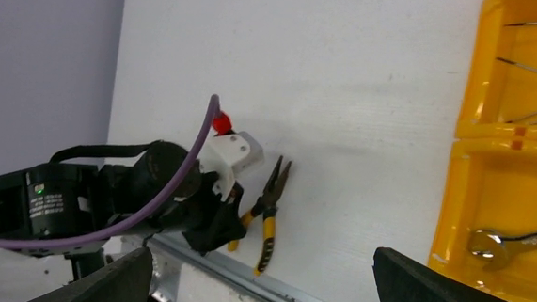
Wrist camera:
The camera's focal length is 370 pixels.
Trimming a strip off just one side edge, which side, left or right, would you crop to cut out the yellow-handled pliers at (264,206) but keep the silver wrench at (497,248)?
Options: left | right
left
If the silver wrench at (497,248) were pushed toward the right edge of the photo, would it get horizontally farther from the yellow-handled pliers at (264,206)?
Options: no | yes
yes
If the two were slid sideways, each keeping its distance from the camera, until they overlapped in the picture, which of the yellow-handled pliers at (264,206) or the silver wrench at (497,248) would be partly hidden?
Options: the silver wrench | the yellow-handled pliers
the yellow-handled pliers
